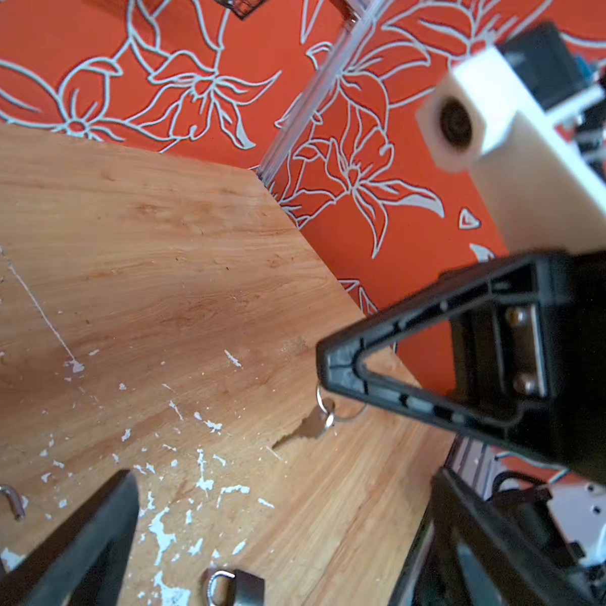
> gripper pushed 40 millimetres where it points... still short of the small dark padlock at <246, 586>? Reply YES or NO.
YES
> Vertical offset of the small dark padlock at <246, 586> w.r.t. gripper axis, gripper frame. Give it in mm. Tell me briefly.
It's 239 millimetres down.
> Is the small dark padlock at <246, 586> positioned to the left or right of the gripper in this frame? Tell me briefly.
For the small dark padlock at <246, 586>, it's left.
